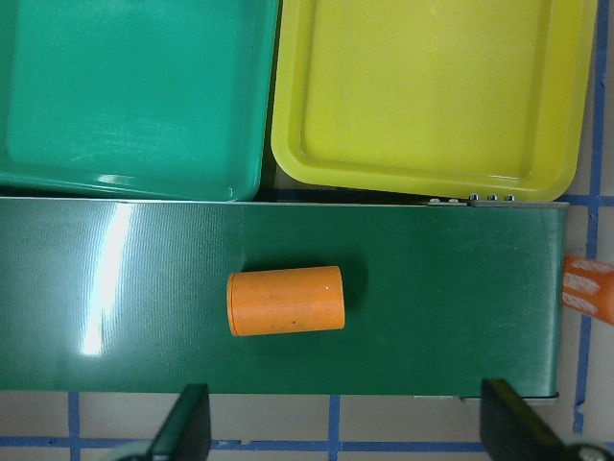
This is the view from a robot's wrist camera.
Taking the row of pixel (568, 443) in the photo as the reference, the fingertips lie above it.
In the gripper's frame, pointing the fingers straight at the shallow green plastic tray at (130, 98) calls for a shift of 0.17 metres left and 0.15 metres up.
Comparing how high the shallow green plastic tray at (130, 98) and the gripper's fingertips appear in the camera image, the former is higher.
